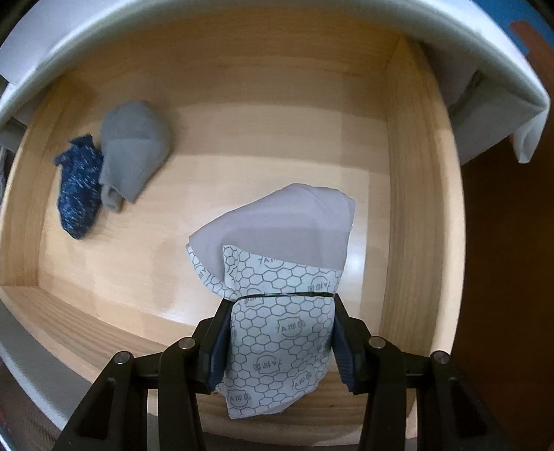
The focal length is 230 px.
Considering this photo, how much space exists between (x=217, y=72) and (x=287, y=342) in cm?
23.5

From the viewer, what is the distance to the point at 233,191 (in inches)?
7.06

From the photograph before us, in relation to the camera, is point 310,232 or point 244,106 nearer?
point 310,232

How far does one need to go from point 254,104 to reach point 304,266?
16.2 cm

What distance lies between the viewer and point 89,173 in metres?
0.164

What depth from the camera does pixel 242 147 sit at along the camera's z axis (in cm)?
18.4

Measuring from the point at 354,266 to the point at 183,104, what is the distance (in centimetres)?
21.5

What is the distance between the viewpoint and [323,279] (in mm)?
93

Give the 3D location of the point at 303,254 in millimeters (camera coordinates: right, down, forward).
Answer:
(11, 12, 94)

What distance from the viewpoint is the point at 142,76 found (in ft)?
0.611

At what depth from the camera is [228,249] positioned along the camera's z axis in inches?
3.76

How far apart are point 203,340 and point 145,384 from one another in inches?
1.16

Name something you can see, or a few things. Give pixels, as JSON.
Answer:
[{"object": "drawer", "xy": [408, 197]}]

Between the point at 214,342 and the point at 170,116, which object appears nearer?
the point at 214,342

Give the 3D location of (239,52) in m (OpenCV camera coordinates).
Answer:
(-0.036, -0.165, 0.169)

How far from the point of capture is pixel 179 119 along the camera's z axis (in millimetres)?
191

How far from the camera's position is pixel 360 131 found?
0.182 m

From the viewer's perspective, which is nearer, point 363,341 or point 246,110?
point 363,341
